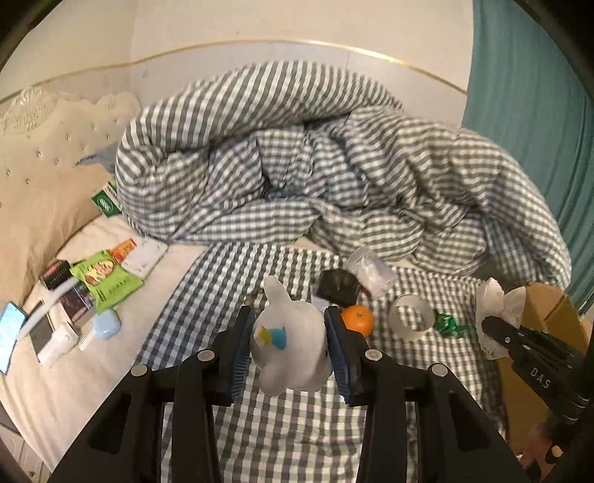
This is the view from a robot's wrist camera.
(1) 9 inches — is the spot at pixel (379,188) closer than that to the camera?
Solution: no
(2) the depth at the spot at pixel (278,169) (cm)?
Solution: about 43.6 centimetres
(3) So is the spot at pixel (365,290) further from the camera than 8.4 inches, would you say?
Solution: yes
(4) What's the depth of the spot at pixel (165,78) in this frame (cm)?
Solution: about 92.1 centimetres
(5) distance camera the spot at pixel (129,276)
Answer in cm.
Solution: about 33.3 centimetres
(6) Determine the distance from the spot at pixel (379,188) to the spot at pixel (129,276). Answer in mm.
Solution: about 479 millimetres
